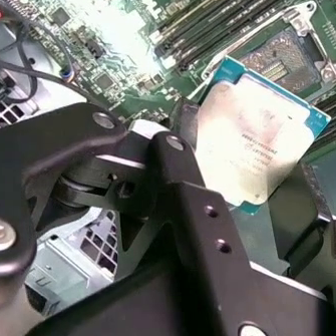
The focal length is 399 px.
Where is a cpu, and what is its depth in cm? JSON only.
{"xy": [259, 135], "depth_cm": 14.8}
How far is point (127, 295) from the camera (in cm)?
7.0
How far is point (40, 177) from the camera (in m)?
0.085
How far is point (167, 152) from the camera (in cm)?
10.9
